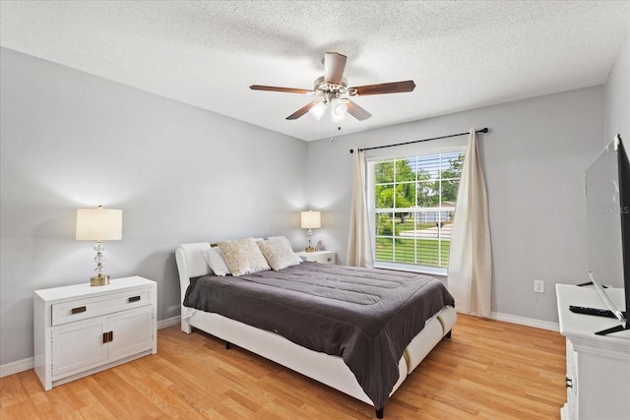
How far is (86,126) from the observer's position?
9.05 ft

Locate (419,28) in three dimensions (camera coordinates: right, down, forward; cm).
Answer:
(73, -127, 209)

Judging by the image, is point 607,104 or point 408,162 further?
point 408,162

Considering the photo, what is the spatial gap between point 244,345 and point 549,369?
2.45 m

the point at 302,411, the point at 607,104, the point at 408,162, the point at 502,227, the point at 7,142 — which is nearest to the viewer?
the point at 302,411

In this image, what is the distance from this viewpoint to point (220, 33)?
85.0 inches

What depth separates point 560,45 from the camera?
2.30 meters

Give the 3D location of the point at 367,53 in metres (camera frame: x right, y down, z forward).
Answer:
(0.42, -1.25, 2.40)

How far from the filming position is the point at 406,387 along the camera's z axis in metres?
2.13

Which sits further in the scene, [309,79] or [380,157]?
[380,157]

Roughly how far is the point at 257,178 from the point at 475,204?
2887 mm

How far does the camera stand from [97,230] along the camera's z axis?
97.0 inches

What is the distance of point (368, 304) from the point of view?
2150 millimetres

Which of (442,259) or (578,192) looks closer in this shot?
(578,192)

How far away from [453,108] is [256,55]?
247 cm

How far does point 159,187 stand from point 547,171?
13.7 feet

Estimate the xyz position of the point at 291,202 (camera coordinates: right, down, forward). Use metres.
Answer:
(-0.38, -0.13, 4.95)

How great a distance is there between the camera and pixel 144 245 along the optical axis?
3.14m

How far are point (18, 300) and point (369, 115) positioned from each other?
330cm

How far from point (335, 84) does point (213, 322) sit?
2403mm

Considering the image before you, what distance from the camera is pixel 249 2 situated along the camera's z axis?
1848 mm

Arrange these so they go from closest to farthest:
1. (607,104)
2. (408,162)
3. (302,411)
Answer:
(302,411), (607,104), (408,162)

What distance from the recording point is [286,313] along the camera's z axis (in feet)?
7.40
